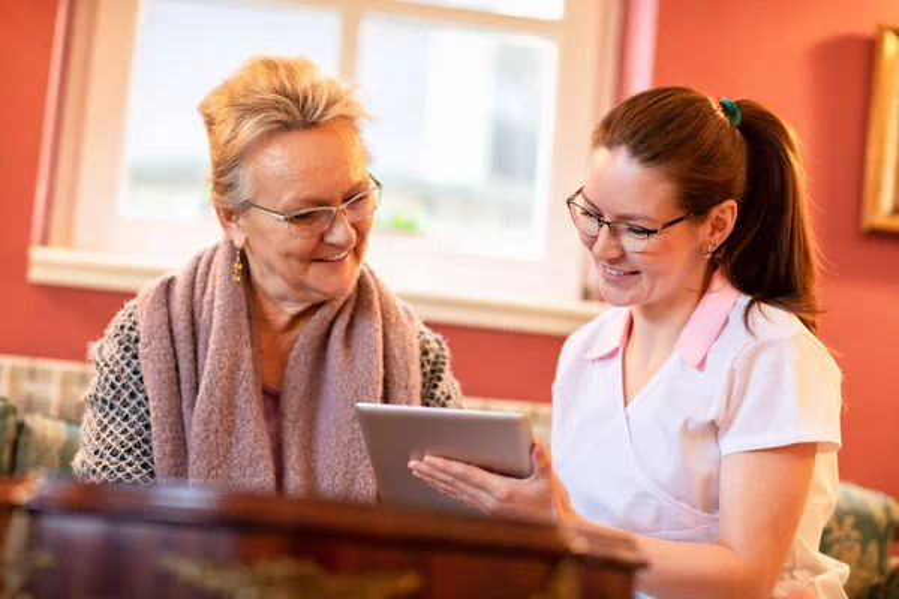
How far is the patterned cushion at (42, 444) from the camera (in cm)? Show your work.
Edges: (14, 444), (78, 444)
Actual size ~ 13.4 cm
Apparent size = 78 - 14 = 64 px
Focal length ~ 1120 px
Depth = focal length * actual size / apparent size = 1120 * 13.4 / 64 = 234.5 cm
